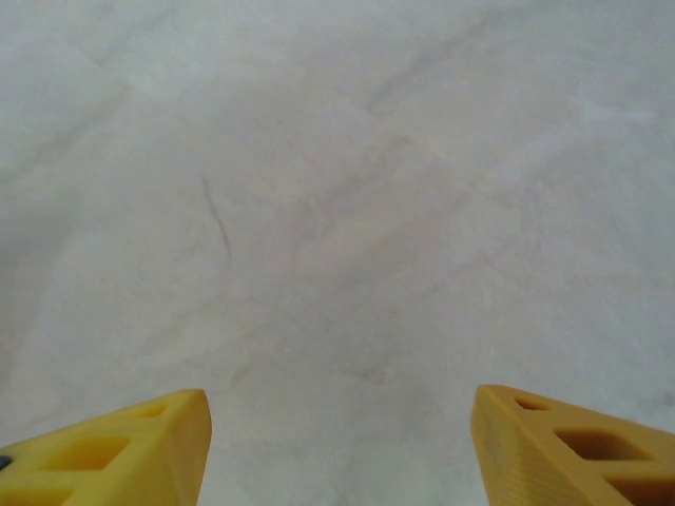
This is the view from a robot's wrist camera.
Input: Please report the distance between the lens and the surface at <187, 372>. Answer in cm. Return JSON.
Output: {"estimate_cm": 16.1}
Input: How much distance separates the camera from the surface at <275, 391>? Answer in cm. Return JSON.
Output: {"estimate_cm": 15.8}
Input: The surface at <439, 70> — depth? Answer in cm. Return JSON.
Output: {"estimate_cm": 20.0}
